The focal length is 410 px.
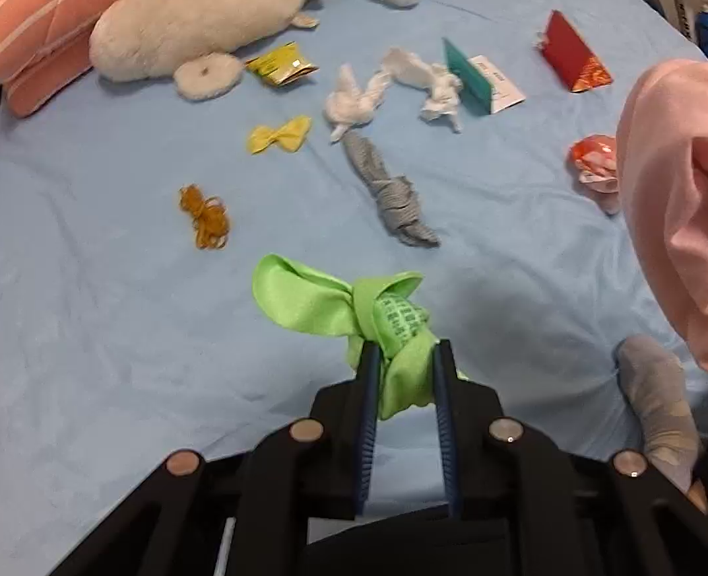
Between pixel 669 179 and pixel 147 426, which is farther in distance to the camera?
pixel 147 426

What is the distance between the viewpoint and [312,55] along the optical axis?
0.442m

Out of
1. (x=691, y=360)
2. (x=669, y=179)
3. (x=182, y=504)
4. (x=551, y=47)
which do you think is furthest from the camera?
(x=551, y=47)

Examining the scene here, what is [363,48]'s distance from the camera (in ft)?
1.466

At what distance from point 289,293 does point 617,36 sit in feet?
2.393

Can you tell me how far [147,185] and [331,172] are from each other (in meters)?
0.206

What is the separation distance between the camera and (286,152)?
1.320 ft

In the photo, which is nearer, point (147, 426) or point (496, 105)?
point (147, 426)

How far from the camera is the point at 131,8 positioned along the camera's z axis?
349 mm

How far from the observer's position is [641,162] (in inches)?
4.08

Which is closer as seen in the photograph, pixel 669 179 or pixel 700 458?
pixel 669 179

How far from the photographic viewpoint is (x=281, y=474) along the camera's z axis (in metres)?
0.068

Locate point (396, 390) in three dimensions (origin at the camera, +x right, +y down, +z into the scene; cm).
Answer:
(1.2, 3.2, 12.1)

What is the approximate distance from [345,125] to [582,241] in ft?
0.925

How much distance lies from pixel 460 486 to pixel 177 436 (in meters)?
0.334

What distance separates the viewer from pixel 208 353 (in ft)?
1.148

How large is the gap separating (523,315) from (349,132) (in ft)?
0.836

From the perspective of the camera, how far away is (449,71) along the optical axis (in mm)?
439

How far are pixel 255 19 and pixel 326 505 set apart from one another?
50.0cm

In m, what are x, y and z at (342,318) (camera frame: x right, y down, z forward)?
(-0.004, 0.010, 0.136)

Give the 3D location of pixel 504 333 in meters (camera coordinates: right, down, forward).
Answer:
(0.138, 0.044, 0.355)

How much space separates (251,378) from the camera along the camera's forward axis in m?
0.345

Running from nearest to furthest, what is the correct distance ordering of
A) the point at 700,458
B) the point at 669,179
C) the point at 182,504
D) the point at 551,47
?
1. the point at 182,504
2. the point at 669,179
3. the point at 700,458
4. the point at 551,47
